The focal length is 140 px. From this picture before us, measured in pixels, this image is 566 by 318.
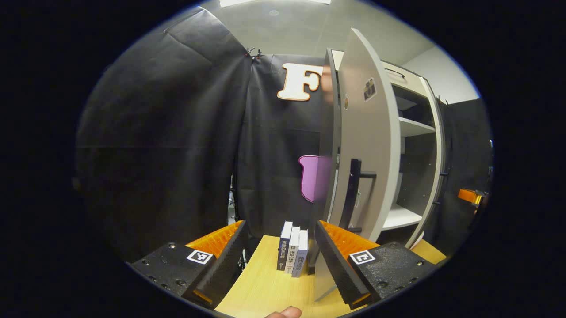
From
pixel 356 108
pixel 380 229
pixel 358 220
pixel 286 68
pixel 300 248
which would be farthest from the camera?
pixel 286 68

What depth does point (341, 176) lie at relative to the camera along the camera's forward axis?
0.34 metres

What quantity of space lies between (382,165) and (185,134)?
0.48 meters

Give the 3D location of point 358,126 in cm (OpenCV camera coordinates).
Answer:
(14.4, -7.3, 23.1)

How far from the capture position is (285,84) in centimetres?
67.4

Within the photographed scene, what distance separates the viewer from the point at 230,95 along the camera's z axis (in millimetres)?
544

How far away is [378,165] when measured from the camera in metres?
0.15

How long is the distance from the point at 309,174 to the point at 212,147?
0.49m

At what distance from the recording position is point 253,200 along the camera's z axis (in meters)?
0.71

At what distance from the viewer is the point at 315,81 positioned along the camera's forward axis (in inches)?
25.84

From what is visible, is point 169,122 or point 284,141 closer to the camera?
point 169,122

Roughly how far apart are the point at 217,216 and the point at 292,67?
980 millimetres

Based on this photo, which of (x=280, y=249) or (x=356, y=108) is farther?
(x=280, y=249)

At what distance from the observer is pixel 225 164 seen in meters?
0.58

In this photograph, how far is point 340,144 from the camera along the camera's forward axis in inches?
14.09

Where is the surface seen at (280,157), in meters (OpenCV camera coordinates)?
(-0.011, -0.026, 0.731)

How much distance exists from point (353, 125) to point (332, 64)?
0.30 m
